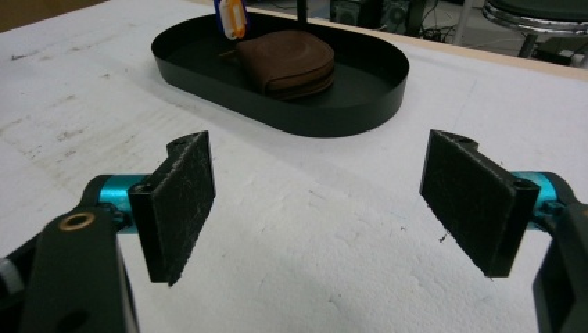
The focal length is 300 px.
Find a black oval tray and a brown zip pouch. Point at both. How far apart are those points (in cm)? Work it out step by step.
Black oval tray: pixel (354, 107), depth ≈ 23.1 cm
Brown zip pouch: pixel (286, 60), depth ≈ 29.4 cm
Difference across the image ≈ 7.9 cm
Depth difference = 29.4 − 23.1 = 6.3 cm
Total distance = √(difference across the image² + depth difference²) = √(7.9² + 6.3²) = 10.1 cm
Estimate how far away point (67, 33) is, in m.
0.471
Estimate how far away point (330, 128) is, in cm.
24.3
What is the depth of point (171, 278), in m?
0.078
